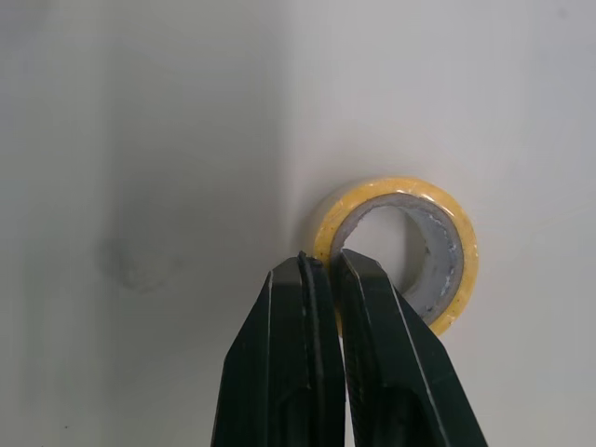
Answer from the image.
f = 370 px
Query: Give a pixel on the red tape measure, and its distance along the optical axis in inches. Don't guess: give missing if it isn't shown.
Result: missing
Query: How far from the surface at (246, 242) is the yellow tape roll at (400, 187)? Don't guess: give missing if it isn't shown.
Result: Around 1.8 inches
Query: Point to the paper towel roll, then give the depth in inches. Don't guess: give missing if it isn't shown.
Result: missing
Query: Estimate the camera's range to the surface at (466, 271).
Result: Around 3.9 inches
